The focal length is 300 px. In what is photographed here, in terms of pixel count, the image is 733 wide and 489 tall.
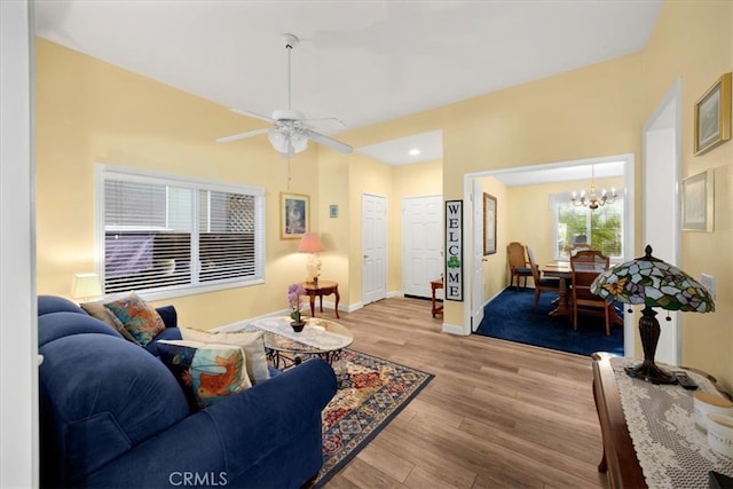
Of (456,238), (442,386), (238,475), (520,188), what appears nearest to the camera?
(238,475)

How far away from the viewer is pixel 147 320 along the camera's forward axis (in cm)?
250

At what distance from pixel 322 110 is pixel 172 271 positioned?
9.24 feet

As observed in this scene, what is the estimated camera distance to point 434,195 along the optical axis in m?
5.93

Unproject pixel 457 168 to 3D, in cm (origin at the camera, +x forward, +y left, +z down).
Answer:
(398, -121, -101)

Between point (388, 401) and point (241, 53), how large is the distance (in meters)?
3.40

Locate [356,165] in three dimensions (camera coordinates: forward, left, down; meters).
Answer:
(5.23, 0.17, -1.39)

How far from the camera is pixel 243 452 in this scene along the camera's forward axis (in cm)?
119

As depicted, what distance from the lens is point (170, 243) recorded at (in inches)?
139

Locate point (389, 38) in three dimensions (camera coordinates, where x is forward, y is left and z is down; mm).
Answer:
(2637, -207, -1821)

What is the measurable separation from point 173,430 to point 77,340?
21.6 inches

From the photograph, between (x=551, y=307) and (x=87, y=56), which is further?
(x=551, y=307)

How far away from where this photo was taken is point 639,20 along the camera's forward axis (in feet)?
7.95

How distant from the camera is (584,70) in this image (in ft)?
10.3

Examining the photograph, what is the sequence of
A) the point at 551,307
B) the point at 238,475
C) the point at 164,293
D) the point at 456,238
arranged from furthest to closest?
the point at 551,307
the point at 456,238
the point at 164,293
the point at 238,475

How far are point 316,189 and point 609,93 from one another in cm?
414

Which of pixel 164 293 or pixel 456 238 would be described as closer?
pixel 164 293

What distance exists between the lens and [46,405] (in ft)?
3.25

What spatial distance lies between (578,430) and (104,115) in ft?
16.2

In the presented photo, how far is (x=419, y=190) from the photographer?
20.1ft

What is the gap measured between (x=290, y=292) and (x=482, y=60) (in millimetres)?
3797

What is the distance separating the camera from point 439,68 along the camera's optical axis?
3.12m

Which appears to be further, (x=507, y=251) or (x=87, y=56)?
(x=507, y=251)
